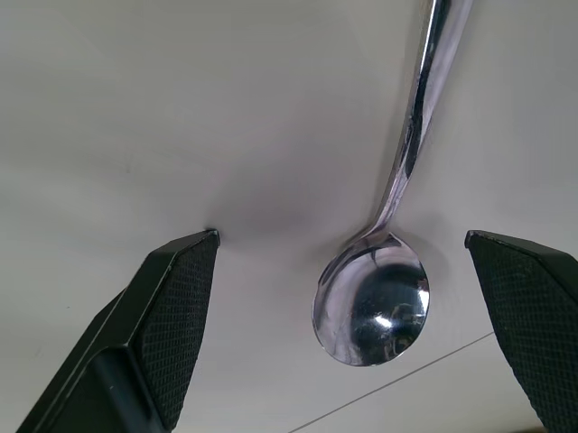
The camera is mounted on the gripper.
Question: how far apart the metal spoon at 388,271 and the spot at pixel 249,163
Measure in cm. Digits only.
Answer: 5.0

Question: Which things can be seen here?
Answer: A metal spoon, a pale surface and two black gripper fingers.

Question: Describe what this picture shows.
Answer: A shiny metal spoon lies on a pale, smooth surface between two black gripper fingers.

Question: If I'm looking through this camera, how far away is the spot at pixel 146,164 (cm)? Digits only.
Answer: 8.4

Question: Now find how far the spot at pixel 561,414 is from the spot at pixel 146,164. Measure in cm. Digits only.
Answer: 10.0

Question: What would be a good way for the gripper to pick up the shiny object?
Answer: Grip it across the narrow handle.

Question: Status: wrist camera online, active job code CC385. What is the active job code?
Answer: CC385

Question: For the spot at pixel 507,247 and the metal spoon at 388,271, whose distance to the camera is larger?
Answer: metal spoon at 388,271

